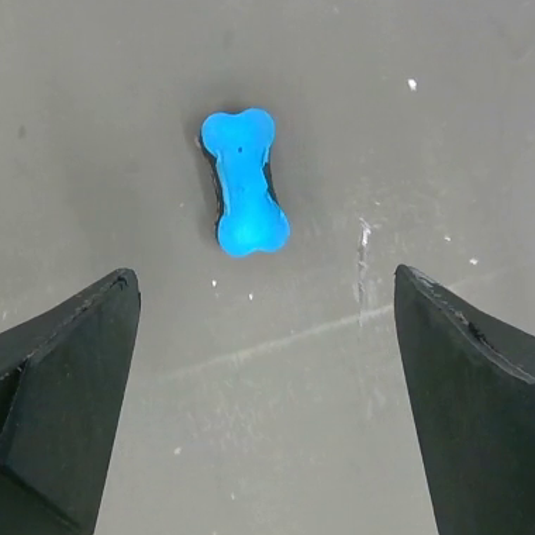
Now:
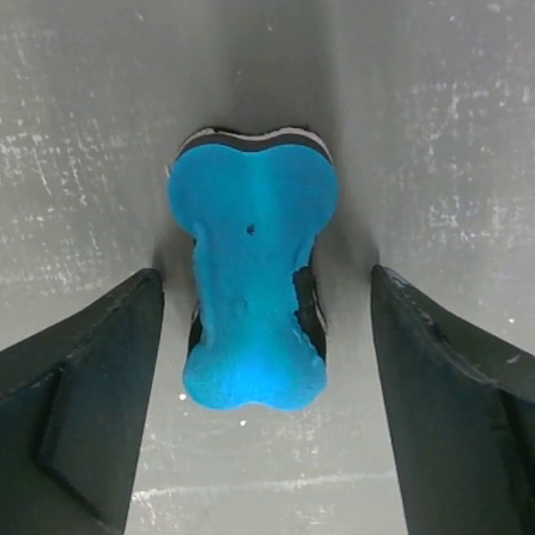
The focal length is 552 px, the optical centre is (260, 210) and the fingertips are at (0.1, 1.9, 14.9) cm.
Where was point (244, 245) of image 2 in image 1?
[238, 158]
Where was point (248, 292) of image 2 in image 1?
[243, 182]
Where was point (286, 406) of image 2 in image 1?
[272, 247]
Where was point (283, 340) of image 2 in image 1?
[264, 206]
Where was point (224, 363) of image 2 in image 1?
[237, 224]
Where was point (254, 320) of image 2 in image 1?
[248, 197]
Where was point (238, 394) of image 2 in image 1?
[247, 243]
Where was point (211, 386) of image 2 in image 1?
[233, 239]
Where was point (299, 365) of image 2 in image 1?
[274, 219]
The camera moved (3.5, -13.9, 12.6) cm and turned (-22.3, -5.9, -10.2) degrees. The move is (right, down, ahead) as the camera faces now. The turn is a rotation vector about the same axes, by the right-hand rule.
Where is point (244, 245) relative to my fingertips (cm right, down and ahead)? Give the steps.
Same point in image 1: (238, 158)
Lens distortion: small
With the camera's turn undone = (238, 158) rotated by (22.3, 5.9, 10.2) degrees = (328, -77)
Shift in y = -77 - 245 = -322 px
Pixels from centre = -77 - 210 = -287 px
Depth = (focal length * move down - pixels from centre * move ahead) / shift = (552 * (-13.9) - (-287) * 12.6) / (-322) = (-7672.8 - (-3616.2)) / (-322) = -4056.6 / (-322) = 12.6 cm
Right of the camera = (x - centre x) * depth / focal length = (244 - 260) * 12.6 / 552 = -0.4 cm
Down from the camera = (y - centre y) * depth / focal length = (245 - 210) * 12.6 / 552 = 0.8 cm
Offset = (right, down, depth) - fingertips = (-0.4, 0.8, 12.6) - (0.1, 1.9, 14.9) = (-0.5, -1.1, -2.3) cm
Between the fingers? no
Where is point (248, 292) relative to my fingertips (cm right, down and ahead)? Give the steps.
Same point in image 1: (243, 182)
Lens distortion: small
With the camera's turn undone = (243, 182) rotated by (22.3, 5.9, 10.2) degrees = (328, -47)
Shift in y = -47 - 292 = -339 px
Pixels from centre = -47 - 210 = -257 px
Depth = (focal length * move down - pixels from centre * move ahead) / shift = (552 * (-13.9) - (-257) * 12.6) / (-339) = (-7672.8 - (-3238.2)) / (-339) = -4434.6 / (-339) = 13.1 cm
Right of the camera = (x - centre x) * depth / focal length = (248 - 260) * 13.1 / 552 = -0.3 cm
Down from the camera = (y - centre y) * depth / focal length = (292 - 210) * 13.1 / 552 = 1.9 cm
Offset = (right, down, depth) - fingertips = (-0.3, 1.9, 13.1) - (0.1, 1.9, 14.9) = (-0.4, 0.0, -1.8) cm
Between the fingers? maybe
